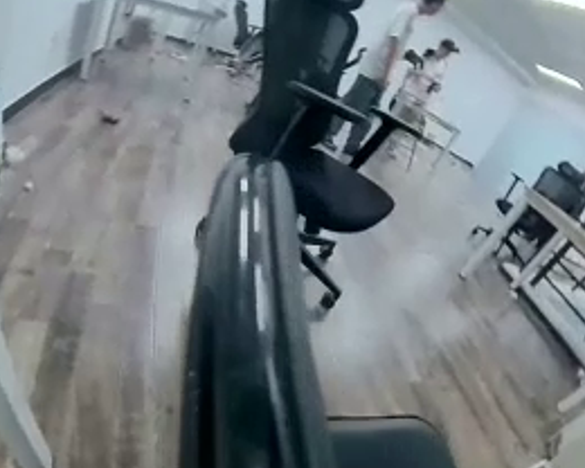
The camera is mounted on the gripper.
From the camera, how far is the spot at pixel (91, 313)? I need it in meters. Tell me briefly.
That's 0.97 metres.
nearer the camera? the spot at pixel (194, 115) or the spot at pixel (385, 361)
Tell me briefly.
The closer one is the spot at pixel (385, 361).
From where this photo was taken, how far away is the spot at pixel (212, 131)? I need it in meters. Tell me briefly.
Estimated at 2.66 metres.
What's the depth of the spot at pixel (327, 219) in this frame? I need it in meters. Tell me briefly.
I'd estimate 1.04 metres.
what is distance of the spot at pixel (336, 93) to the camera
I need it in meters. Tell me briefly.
I'd say 1.43 metres.
